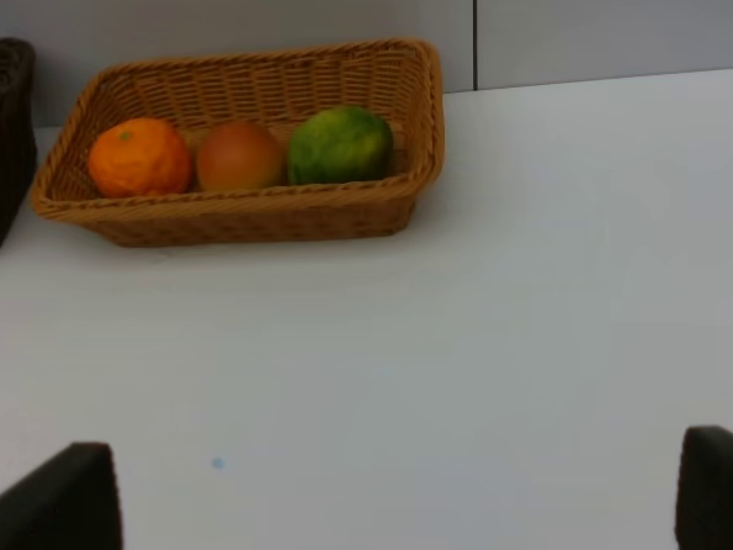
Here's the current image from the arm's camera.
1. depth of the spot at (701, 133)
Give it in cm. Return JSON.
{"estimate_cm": 57.9}
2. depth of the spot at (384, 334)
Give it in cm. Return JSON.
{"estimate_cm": 48.2}
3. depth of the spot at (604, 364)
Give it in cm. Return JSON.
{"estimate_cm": 44.3}
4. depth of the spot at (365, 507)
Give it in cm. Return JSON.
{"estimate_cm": 40.0}
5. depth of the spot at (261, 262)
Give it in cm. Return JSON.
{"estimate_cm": 54.7}
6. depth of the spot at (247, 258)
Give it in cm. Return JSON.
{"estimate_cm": 55.1}
